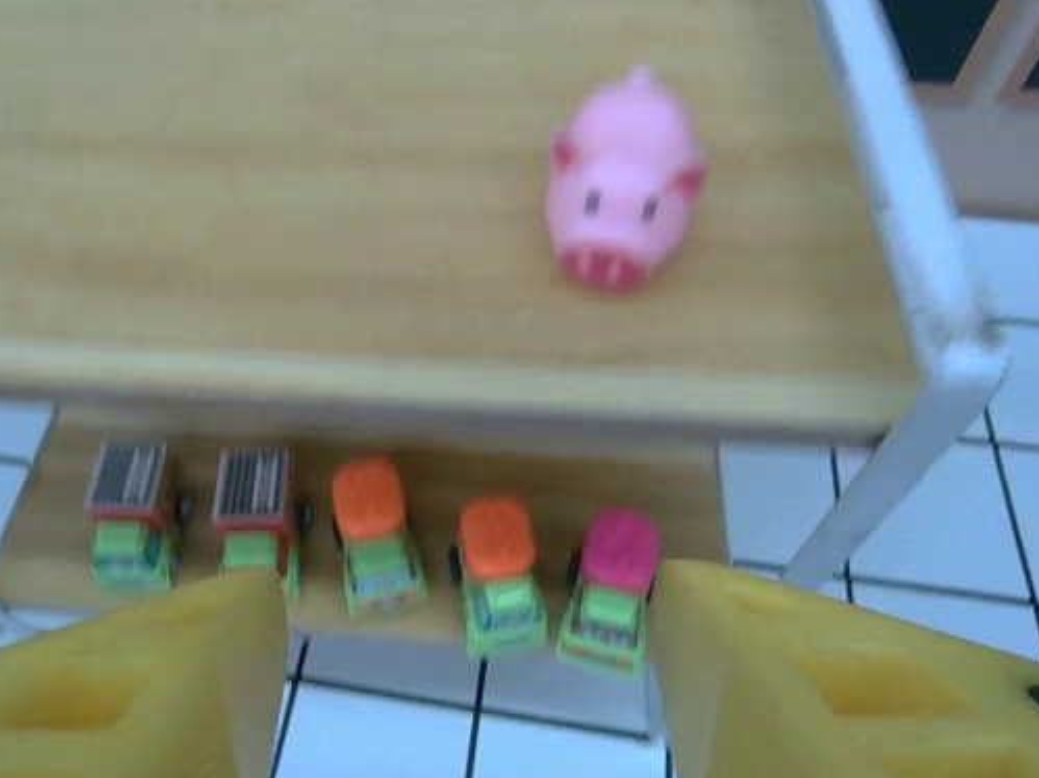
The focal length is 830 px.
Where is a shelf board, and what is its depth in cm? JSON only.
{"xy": [40, 568], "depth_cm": 32.4}
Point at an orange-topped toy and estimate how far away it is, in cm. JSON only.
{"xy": [382, 566], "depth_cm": 29.1}
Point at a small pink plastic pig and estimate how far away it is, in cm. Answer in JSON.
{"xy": [627, 161], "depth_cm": 16.7}
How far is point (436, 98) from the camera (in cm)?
22.1
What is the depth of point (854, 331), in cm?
16.9
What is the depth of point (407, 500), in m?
0.333
